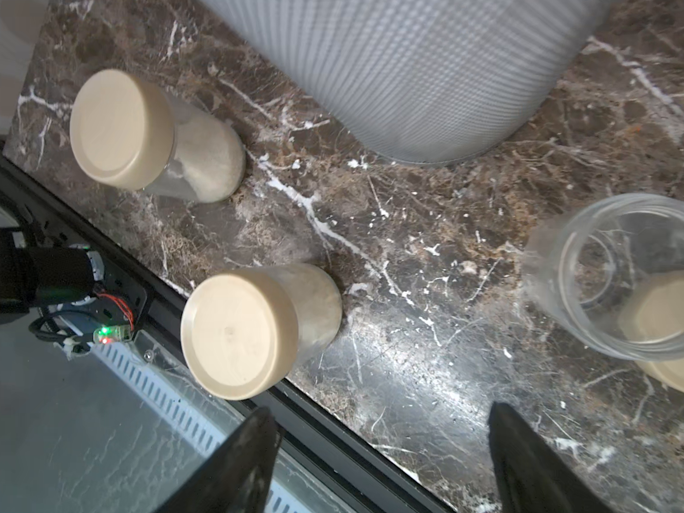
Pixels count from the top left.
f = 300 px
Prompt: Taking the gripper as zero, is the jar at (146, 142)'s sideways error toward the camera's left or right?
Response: Left

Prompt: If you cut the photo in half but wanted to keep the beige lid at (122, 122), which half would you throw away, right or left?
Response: Right

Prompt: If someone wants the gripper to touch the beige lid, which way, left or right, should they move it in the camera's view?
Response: Left

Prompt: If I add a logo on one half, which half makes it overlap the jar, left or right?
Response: Left

